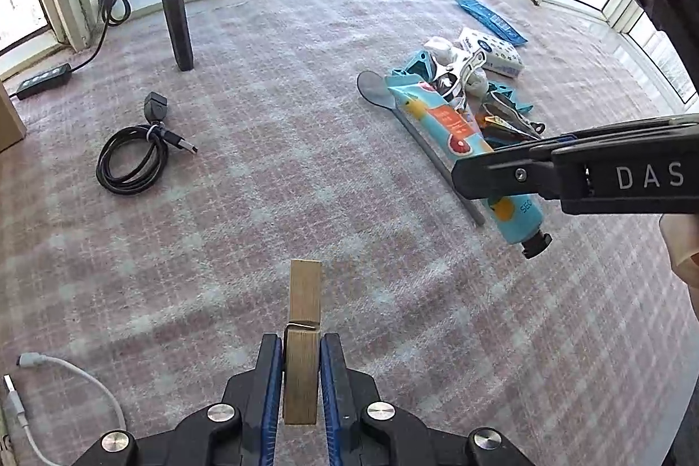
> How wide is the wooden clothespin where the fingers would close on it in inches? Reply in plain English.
0.5 inches, roughly.
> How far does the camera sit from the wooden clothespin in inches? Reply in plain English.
It's about 4.6 inches away.
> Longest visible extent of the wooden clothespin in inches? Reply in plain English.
It measures roughly 2.3 inches.
